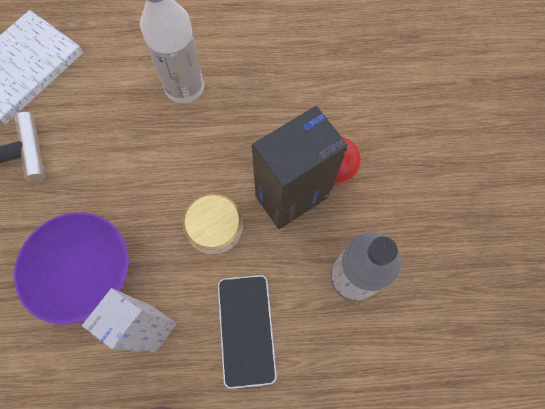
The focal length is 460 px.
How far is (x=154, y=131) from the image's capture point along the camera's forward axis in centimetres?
73.6

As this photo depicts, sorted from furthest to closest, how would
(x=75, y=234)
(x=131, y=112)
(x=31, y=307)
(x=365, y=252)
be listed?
1. (x=131, y=112)
2. (x=75, y=234)
3. (x=31, y=307)
4. (x=365, y=252)

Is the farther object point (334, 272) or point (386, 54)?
point (386, 54)

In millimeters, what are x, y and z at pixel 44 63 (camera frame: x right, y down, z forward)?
(-376, -232, 754)

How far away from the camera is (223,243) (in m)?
0.643

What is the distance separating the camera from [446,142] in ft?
2.413

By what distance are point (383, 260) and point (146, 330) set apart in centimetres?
27.8

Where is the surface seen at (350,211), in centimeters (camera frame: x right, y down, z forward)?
(11.9, 1.1, 69.7)

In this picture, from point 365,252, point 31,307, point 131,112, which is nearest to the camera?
point 365,252

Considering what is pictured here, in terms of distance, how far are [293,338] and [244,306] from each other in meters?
0.081

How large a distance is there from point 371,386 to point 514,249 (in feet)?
0.970

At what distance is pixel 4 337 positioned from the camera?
63.4cm

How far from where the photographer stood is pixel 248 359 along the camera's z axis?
0.620m

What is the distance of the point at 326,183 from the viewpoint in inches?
24.34

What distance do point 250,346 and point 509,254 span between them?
40.5cm

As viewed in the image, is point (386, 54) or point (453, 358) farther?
point (386, 54)

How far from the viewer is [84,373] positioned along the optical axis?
2.034 feet

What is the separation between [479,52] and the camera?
2.595ft

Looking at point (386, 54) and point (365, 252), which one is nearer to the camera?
point (365, 252)

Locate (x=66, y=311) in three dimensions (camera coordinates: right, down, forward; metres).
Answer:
(-0.284, 0.148, 0.629)

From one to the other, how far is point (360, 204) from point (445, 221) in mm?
130

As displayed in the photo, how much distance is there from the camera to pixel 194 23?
80.4 cm

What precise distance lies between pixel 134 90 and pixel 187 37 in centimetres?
17.9
